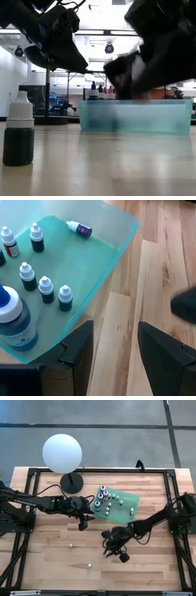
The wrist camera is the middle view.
how far left-right is the blue-capped bottle at (6, 313) relative to the hand
No need to be exact. Don't use digits.
=> Nine centimetres left.
